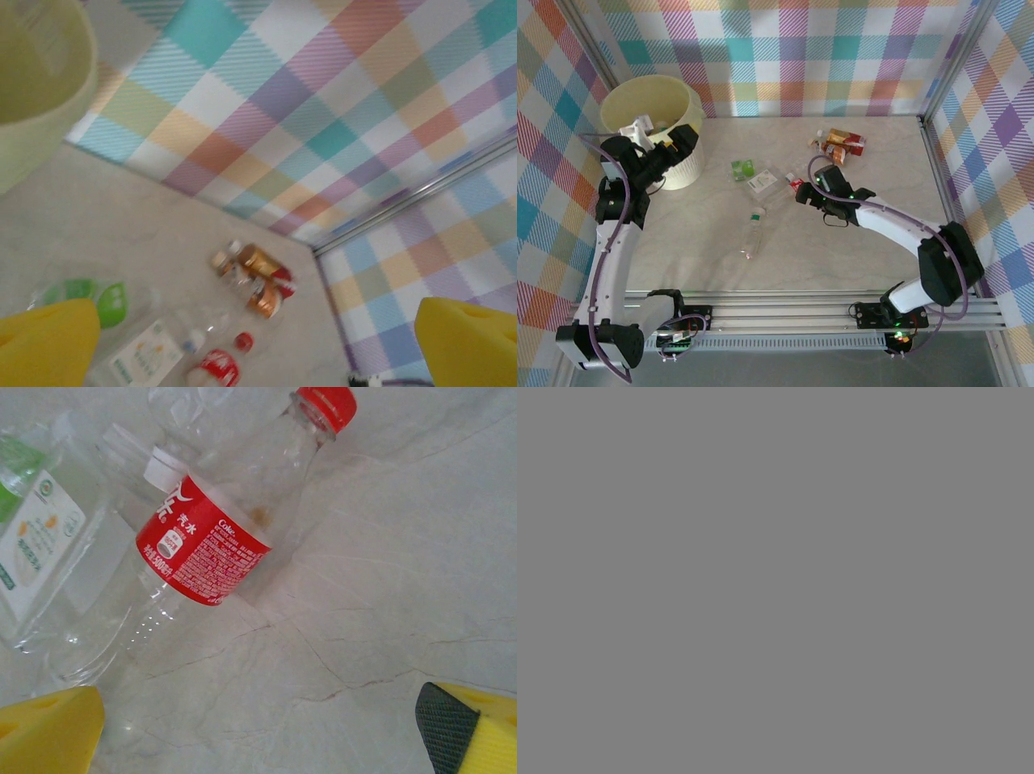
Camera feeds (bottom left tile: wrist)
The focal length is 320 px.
Query: Estimate how far from the lens the red-labelled bottle located at (206, 544) is.
Result: 0.152 meters
Query: Tell me how far it is between pixel (95, 486) and the red-labelled bottle located at (206, 544).
Result: 0.100 meters
Query: I'd like the distance from the camera to pixel (231, 745).
Result: 0.199 meters
Query: How far apart, point to point, are pixel (412, 693) and pixel (376, 510)?
Result: 0.099 meters
Query: What's the z-distance of pixel (426, 679) from the camera?
Result: 0.160 meters
